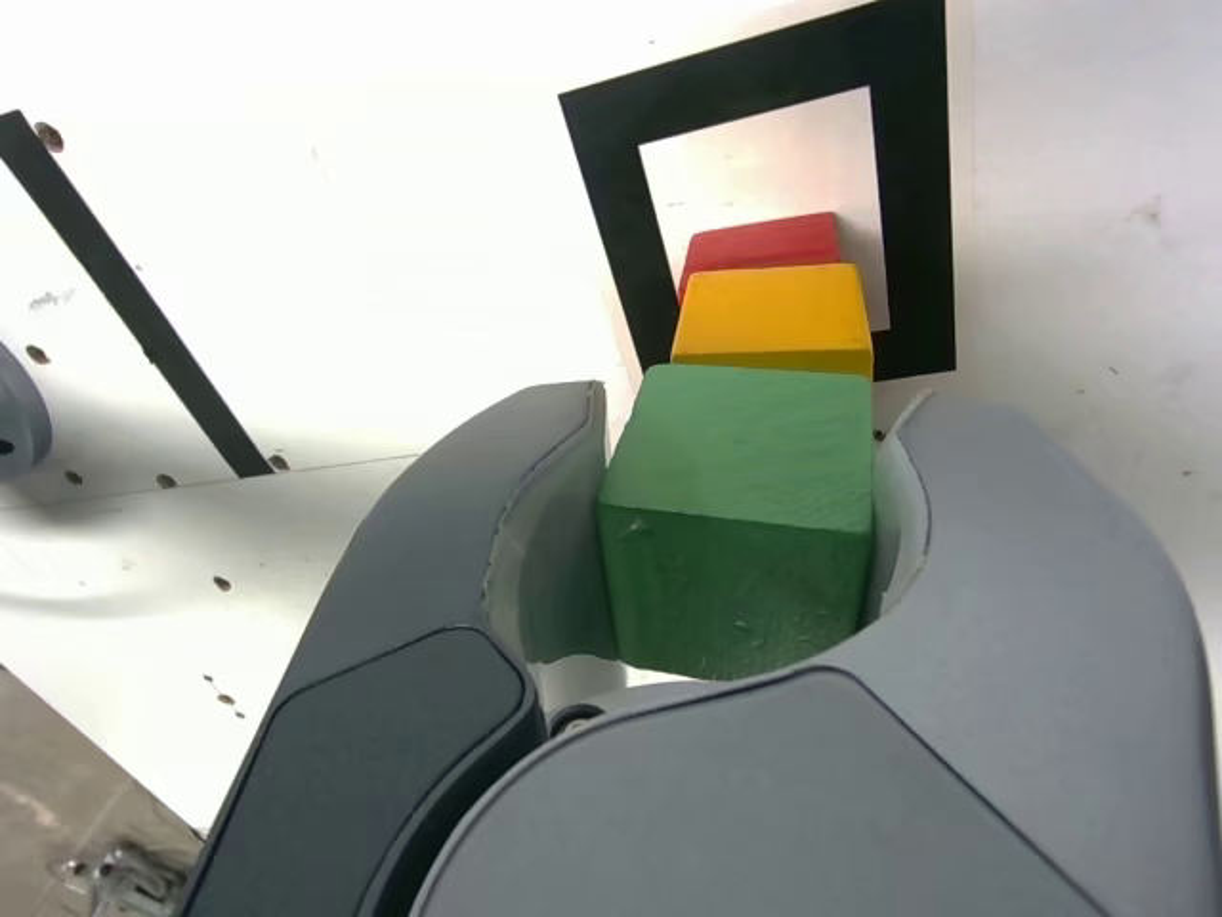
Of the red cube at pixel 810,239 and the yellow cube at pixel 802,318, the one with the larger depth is the red cube.
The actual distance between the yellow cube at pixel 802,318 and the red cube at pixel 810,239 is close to 5.5 cm.
